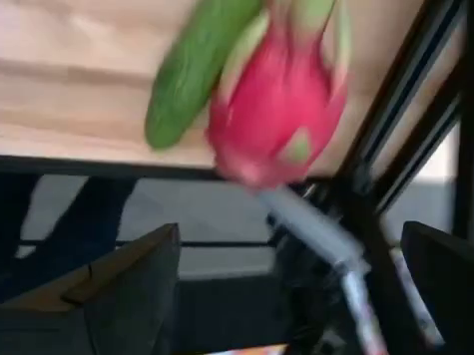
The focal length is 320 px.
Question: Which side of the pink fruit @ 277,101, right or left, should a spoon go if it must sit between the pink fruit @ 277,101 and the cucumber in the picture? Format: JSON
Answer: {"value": "left"}

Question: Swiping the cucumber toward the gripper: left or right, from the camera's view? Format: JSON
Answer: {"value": "right"}

